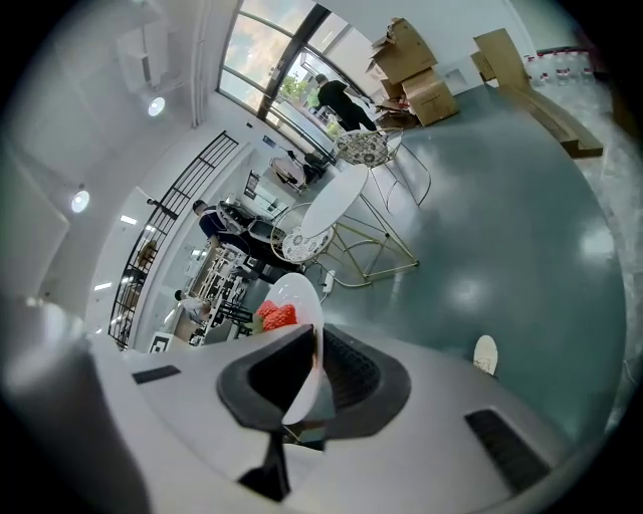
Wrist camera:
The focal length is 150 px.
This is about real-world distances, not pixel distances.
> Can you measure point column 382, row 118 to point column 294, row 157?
Approximately 107.3 inches
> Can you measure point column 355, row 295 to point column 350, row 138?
Approximately 45.4 inches
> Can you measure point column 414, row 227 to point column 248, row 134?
Approximately 223.8 inches
